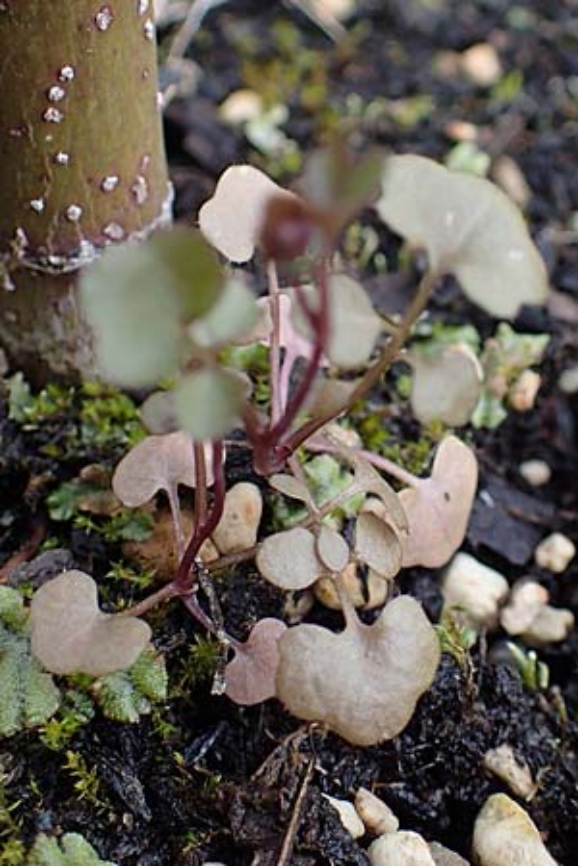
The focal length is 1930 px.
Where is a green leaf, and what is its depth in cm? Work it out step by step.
Pixel: (465, 231)
Endpoints: (386, 162), (542, 301)
Size in pixels = √((542 − 386)² + (301 − 162)²) = 209 px
Actual size ≈ 1.5 cm
Depth = focal length × actual size / size in pixels = 1930 × 1.5 / 209 = 13.9 cm
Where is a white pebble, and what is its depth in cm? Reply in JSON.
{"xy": [474, 591], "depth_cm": 17.7}
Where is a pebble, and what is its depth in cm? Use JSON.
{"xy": [353, 589], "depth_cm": 16.6}
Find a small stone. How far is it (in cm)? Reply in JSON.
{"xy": [239, 518], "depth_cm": 16.3}
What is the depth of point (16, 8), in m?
0.15
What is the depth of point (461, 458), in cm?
16.4
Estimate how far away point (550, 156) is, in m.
0.23
